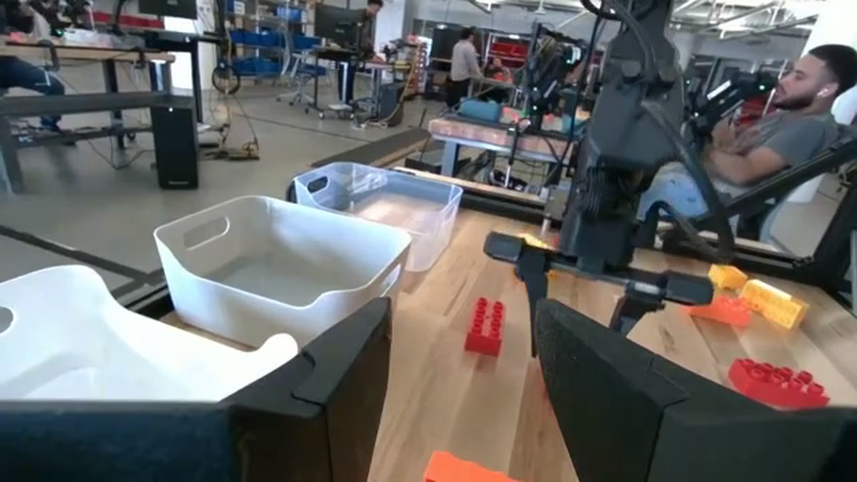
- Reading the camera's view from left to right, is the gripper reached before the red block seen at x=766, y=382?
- yes
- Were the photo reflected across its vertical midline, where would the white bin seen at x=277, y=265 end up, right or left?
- right
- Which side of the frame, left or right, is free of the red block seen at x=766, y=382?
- left
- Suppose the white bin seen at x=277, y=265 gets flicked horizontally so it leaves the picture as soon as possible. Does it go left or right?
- left
